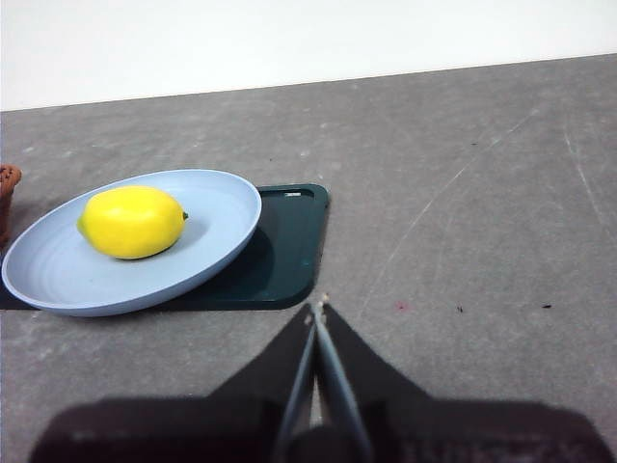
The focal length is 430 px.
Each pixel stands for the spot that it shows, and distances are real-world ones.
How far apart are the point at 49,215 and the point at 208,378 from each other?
229mm

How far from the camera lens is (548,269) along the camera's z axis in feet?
0.99

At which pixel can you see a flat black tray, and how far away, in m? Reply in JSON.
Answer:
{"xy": [281, 256], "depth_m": 0.342}

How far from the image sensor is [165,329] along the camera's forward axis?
297mm

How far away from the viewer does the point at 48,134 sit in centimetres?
66.1

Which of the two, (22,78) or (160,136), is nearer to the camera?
(160,136)

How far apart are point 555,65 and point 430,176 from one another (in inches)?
15.34

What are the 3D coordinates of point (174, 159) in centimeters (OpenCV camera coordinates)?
(-17.2, -8.6, 53.2)

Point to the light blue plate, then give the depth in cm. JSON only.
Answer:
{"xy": [58, 274], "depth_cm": 34.2}

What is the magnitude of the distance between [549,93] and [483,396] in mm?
479

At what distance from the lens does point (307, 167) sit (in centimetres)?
47.4

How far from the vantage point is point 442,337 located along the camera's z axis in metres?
0.26

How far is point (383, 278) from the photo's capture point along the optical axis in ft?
1.03

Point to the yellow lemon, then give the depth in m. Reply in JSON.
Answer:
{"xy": [130, 223], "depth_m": 0.324}

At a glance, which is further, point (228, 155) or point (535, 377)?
point (228, 155)

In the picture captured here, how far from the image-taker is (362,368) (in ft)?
0.29

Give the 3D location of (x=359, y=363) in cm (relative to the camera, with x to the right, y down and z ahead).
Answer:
(0.9, 2.8, 9.2)

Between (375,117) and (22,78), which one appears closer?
(375,117)

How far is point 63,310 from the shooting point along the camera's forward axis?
0.920 feet

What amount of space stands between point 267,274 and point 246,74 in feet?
1.67
